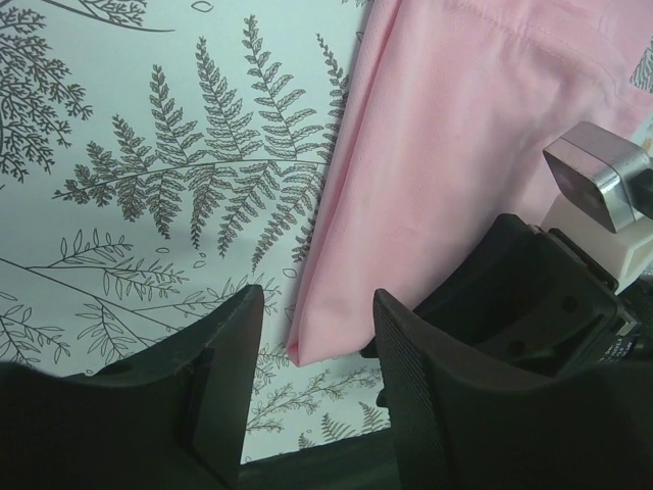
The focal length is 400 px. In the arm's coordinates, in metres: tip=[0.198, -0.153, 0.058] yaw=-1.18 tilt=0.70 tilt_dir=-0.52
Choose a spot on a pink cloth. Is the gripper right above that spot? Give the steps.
Pink cloth: pixel (465, 86)
Where the gripper would land: (261, 251)
Offset right in the image: about 0.117 m
Offset up in the image: about 0.066 m
Image right, in the arm's axes = (cos(yaw), sin(yaw)) = (cos(-1.18), sin(-1.18)) = (0.381, -0.925)
Image up, in the arm's axes = (-sin(yaw), cos(yaw)) = (0.925, 0.381)
Move = offset right * image right + offset up * image up = 0.117 * (0.381, -0.925) + 0.066 * (0.925, 0.381) = (0.106, -0.083) m
Target = tip + move = (0.198, -0.153) + (0.106, -0.083) = (0.304, -0.236) m
Length of the move = sqrt(0.106^2 + (-0.083)^2) = 0.135 m
Lined up (within 0.02 m)? 0.135 >= 0.02, so no
